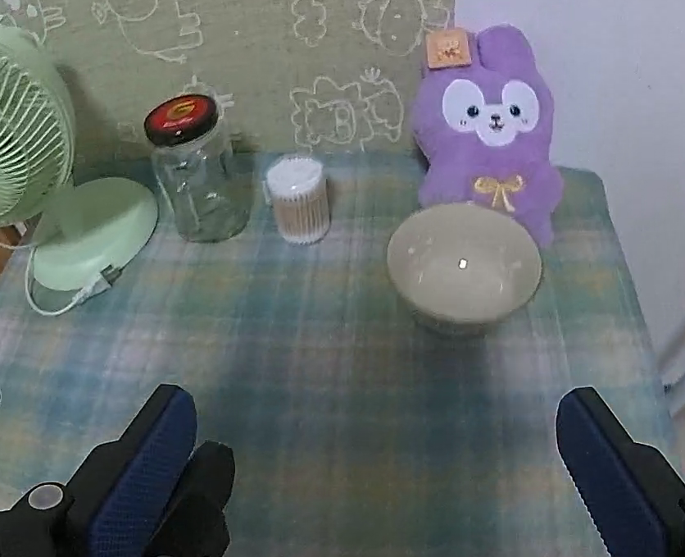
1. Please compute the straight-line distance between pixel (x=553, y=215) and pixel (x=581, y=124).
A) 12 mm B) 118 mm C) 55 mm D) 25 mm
B
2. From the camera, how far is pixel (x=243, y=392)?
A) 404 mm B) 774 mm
A
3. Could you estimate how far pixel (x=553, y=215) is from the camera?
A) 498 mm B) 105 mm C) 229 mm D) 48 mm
A
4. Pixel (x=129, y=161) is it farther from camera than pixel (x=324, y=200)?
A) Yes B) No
A
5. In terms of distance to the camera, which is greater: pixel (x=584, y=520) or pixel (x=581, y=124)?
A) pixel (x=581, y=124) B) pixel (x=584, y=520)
A
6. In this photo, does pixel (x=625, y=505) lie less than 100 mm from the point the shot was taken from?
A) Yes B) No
A
